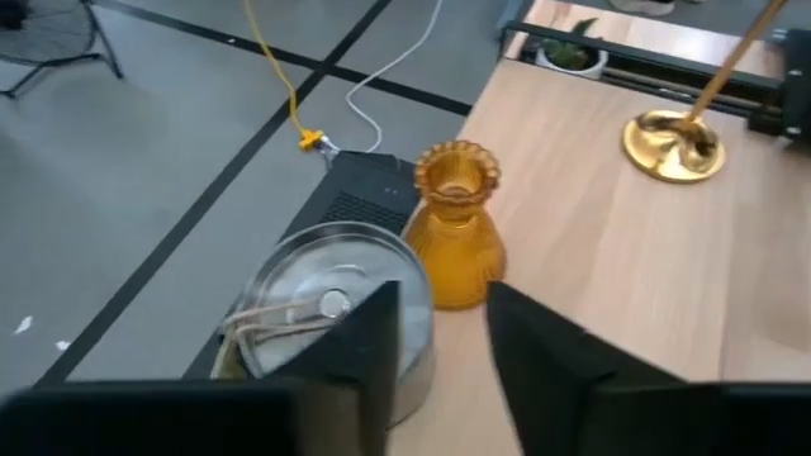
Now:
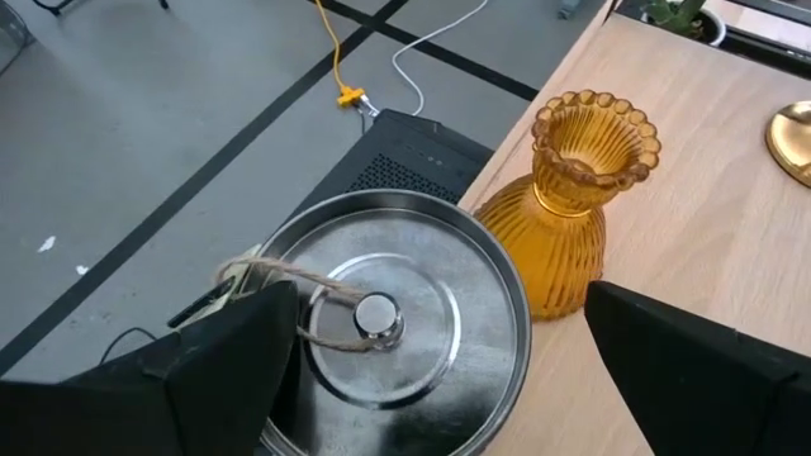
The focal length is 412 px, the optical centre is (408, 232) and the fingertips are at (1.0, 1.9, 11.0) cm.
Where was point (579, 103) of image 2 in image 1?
[447, 149]
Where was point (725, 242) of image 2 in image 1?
[598, 228]
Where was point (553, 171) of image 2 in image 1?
[433, 200]
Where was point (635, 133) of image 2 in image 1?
[484, 165]
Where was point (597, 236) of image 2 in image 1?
[489, 238]
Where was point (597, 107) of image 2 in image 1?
[459, 150]
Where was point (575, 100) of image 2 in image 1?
[443, 148]
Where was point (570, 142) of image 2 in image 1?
[447, 177]
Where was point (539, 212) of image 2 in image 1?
[441, 228]
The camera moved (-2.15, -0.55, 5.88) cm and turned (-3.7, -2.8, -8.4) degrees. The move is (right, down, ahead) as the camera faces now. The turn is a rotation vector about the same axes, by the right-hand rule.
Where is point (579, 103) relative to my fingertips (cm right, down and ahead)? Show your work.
Match in image 1: (447, 149)
Lens distortion: small
With the camera's turn undone = (447, 149) rotated by (3.7, 2.8, 8.4) degrees = (482, 129)
Disparity in x = 482 − 579 = -97 px
Pixels from centre = 482 − 408 = 74 px
Depth = (focal length × move right − pixels from centre × move ahead) / disparity = (412 × (-2.15) − 74 × 5.88) / (-97) = (-885.8 − 435.12) / (-97) = -1320.92 / (-97) = 13.6 cm
Right of the camera = (x − centre x) × depth / focal length = (579 − 408) × 13.6 / 412 = 5.6 cm
Down from the camera = (y − centre y) × depth / focal length = (103 − 232) × 13.6 / 412 = -4.3 cm
Offset = (right, down, depth) − fingertips = (5.6, -4.3, 13.6) − (1.0, 1.9, 11.0) = (4.6, -6.2, 2.6) cm
Between the fingers? no
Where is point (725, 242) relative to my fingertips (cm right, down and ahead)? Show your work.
Match in image 1: (598, 228)
Lens distortion: small
With the camera's turn undone = (598, 228) rotated by (3.7, 2.8, 8.4) degrees = (624, 231)
Disparity in x = 624 − 725 = -101 px
Pixels from centre = 624 − 408 = 216 px
Depth = (focal length × move right − pixels from centre × move ahead) / disparity = (412 × (-2.15) − 216 × 5.88) / (-101) = (-885.8 − 1270.08) / (-101) = -2155.88 / (-101) = 21.3 cm
Right of the camera ≈ 16.6 cm
Down from the camera ≈ 0.6 cm
Offset = (right, down, depth) − fingertips = (16.6, 0.6, 21.3) − (1.0, 1.9, 11.0) = (15.6, -1.3, 10.3) cm
Between the fingers? no
